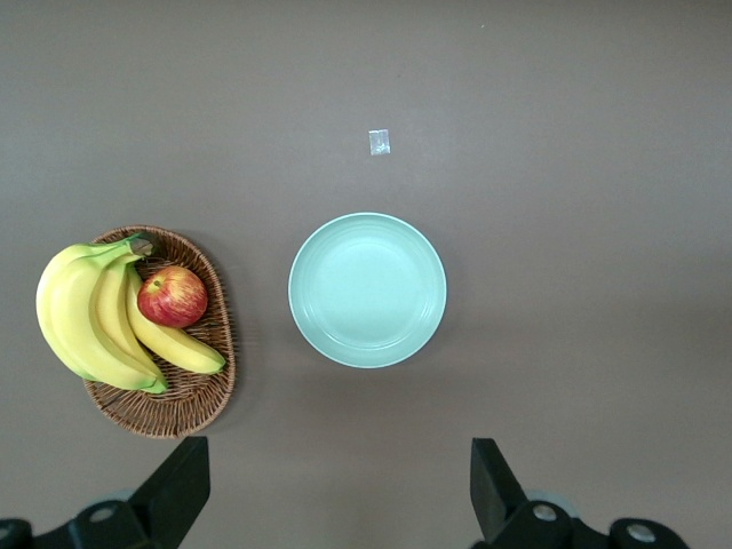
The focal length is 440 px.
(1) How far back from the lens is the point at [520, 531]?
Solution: 3.8 in.
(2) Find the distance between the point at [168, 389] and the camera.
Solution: 23.4 in.
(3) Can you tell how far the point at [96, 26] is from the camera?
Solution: 21.6 in.
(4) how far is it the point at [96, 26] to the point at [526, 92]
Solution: 21.3 in.
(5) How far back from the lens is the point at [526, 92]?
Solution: 21.3 in.
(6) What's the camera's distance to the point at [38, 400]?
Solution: 24.2 in.
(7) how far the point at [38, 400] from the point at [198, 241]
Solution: 12.9 in.
